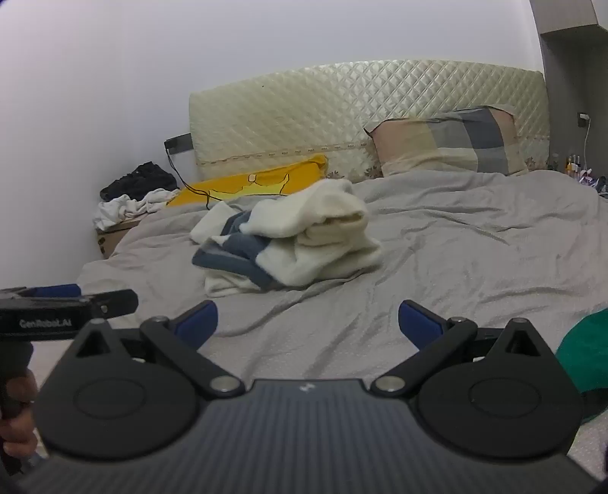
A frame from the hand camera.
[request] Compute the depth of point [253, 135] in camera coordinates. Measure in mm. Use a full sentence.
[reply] Relative to the camera, point [253, 135] sits at a depth of 1172 millimeters.
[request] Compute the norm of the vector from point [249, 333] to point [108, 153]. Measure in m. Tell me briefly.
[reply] As the crow flies, point [249, 333] to point [108, 153] is 1.333 meters.
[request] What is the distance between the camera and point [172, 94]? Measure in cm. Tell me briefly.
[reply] Point [172, 94] sits 118.0 centimeters from the camera.
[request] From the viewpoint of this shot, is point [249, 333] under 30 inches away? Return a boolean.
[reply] True
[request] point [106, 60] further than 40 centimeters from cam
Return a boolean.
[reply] True
